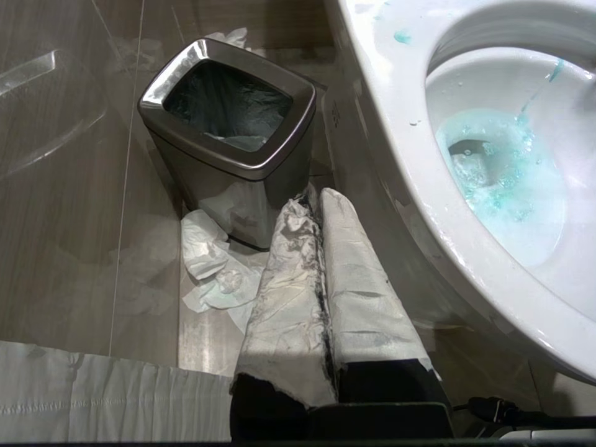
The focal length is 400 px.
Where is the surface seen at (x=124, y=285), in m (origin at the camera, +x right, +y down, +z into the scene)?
(-0.224, 0.080, 0.508)

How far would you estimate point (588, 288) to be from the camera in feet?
1.52

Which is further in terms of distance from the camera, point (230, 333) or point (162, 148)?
point (230, 333)

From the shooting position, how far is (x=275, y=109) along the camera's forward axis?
2.073 ft

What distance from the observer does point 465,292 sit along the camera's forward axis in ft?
1.16

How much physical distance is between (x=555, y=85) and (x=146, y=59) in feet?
2.00

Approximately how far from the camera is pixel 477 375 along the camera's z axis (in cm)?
71.2

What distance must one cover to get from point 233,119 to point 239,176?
203 mm

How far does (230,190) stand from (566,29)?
472 millimetres

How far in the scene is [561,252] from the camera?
0.51 meters

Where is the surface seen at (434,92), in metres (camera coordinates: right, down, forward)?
(0.172, -0.165, 0.523)

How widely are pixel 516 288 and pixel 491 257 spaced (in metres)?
0.03

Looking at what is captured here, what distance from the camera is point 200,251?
0.76 metres

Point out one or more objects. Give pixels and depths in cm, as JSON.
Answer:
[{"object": "bowl", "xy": [393, 125], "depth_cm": 40.5}]

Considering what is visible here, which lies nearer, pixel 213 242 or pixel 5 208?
pixel 5 208

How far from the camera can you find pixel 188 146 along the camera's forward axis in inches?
21.31

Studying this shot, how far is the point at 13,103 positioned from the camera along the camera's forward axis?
316 millimetres

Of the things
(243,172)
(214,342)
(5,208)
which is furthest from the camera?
(214,342)
